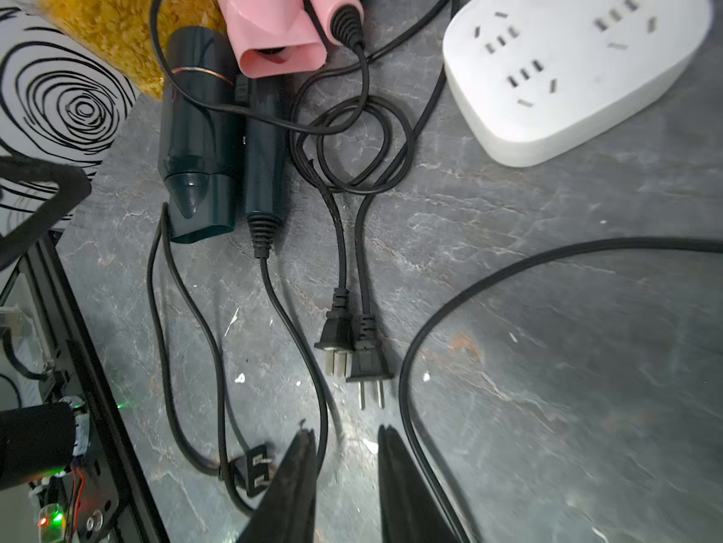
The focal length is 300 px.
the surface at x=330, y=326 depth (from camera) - 194 mm.
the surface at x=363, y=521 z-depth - 186 mm.
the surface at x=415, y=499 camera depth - 66 mm.
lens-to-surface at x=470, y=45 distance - 177 mm.
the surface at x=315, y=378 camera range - 210 mm.
